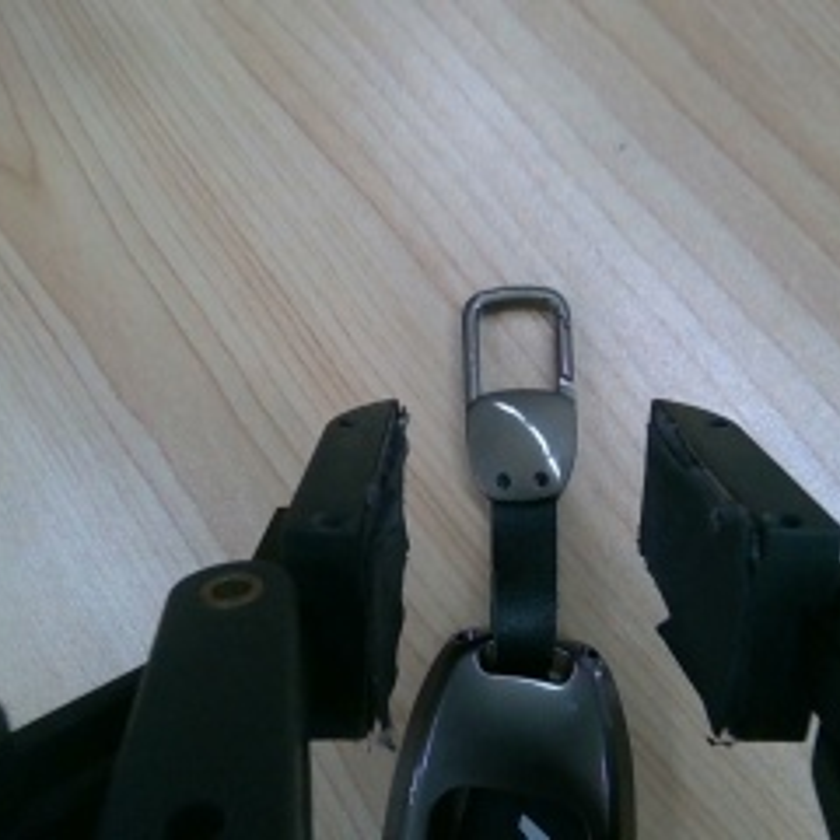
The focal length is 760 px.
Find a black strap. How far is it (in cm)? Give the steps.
Location: (526, 600)
Opposite edges: (523, 505), (523, 673)
Size in the image = 673 − 505 = 168 px
True size ≈ 2.9 cm
Distance from the camera = focal length × true size ÷ size in the image = 760 × 2.9 ÷ 168 = 13.1 cm
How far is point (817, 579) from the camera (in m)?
0.071
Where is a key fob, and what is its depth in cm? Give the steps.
Location: (516, 754)
Opposite edges: (407, 735), (624, 735)
Size in the image = 624 − 407 = 217 px
True size ≈ 3.5 cm
Distance from the camera = focal length × true size ÷ size in the image = 760 × 3.5 ÷ 217 = 12.3 cm
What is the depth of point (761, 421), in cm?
14.5
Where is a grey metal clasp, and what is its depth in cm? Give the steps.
Location: (519, 418)
Opposite edges: (516, 287), (524, 497)
Size in the image = √((524 − 516)² + (497 − 287)²) = 210 px
True size ≈ 4.2 cm
Distance from the camera = focal length × true size ÷ size in the image = 760 × 4.2 ÷ 210 = 15.2 cm
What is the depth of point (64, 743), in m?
0.060
